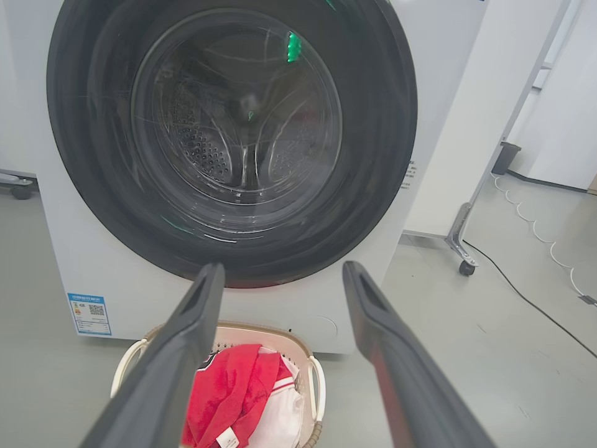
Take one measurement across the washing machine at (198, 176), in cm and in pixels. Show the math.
Physical span ≈ 56.1 cm
Edge pixels: (37, 176), (422, 176)
Span in the image = 422 - 37 = 385 px
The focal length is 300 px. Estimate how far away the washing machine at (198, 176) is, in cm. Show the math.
Depth = focal length · physical span / span in the image = 300 · 56.1 / 385 = 43.7 cm
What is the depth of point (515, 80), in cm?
87.9
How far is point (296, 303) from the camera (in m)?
0.556
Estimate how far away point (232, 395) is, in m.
0.429
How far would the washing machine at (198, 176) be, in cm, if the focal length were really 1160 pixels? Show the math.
Depth = focal length · physical span / span in the image = 1160 · 56.1 / 385 = 169.0 cm
